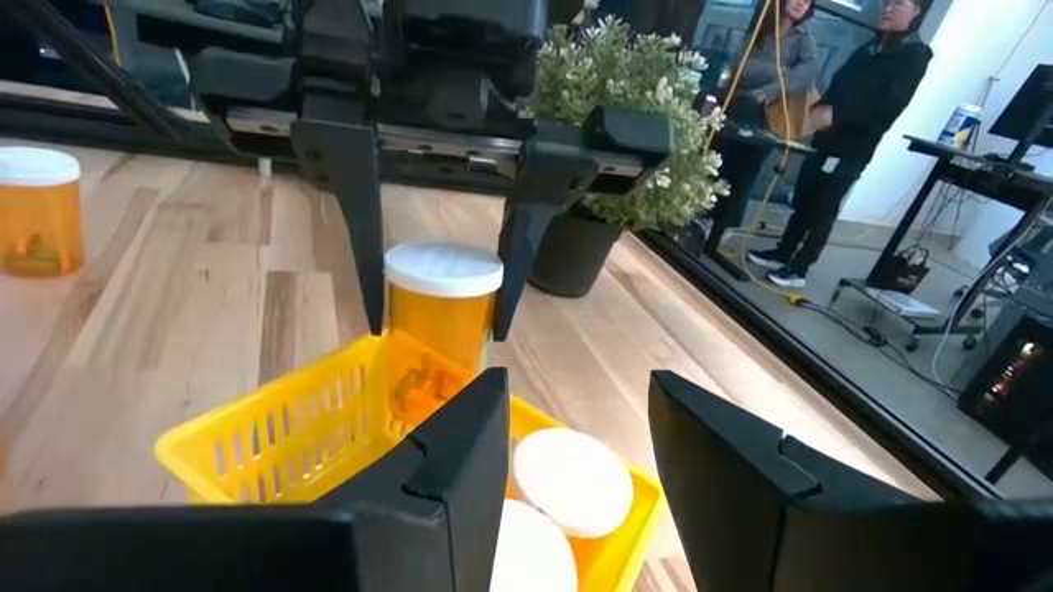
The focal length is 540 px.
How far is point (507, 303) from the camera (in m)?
0.211
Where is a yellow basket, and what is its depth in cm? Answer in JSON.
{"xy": [280, 444], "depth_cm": 21.9}
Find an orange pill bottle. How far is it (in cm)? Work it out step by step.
Location: (41, 237)
Opposite edges: (41, 148), (41, 277)
Apparent span = 277 − 148 = 129 px
Physical span ≈ 7.5 cm
Depth = focal length × physical span / apparent span = 540 × 7.5 / 129 = 31.4 cm
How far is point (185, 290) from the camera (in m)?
0.341
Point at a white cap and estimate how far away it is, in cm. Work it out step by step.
Location: (445, 270)
Opposite edges: (385, 269), (502, 269)
Apparent span = 502 − 385 = 117 px
Physical span ≈ 4.3 cm
Depth = focal length × physical span / apparent span = 540 × 4.3 / 117 = 19.8 cm
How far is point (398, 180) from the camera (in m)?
0.616
